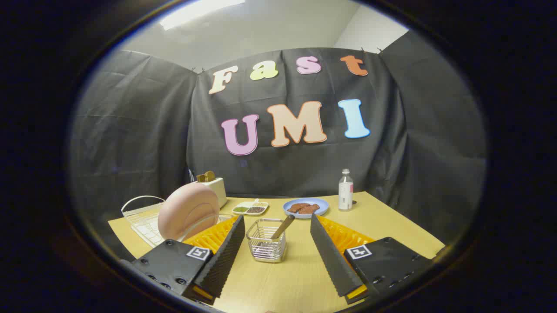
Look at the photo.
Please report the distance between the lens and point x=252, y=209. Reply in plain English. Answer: The estimated depth of point x=252, y=209 from the camera is 60.3 centimeters.
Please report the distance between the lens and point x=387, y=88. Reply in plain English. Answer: The estimated depth of point x=387, y=88 from the camera is 64.4 centimeters.
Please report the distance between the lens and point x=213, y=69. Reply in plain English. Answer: The estimated depth of point x=213, y=69 from the camera is 100.8 centimeters.
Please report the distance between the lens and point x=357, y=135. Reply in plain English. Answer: The estimated depth of point x=357, y=135 from the camera is 77.2 centimeters.
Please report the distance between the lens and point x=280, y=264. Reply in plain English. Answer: The estimated depth of point x=280, y=264 from the camera is 24.4 centimeters.
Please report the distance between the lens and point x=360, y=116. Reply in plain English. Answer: The estimated depth of point x=360, y=116 from the camera is 76.1 centimeters.
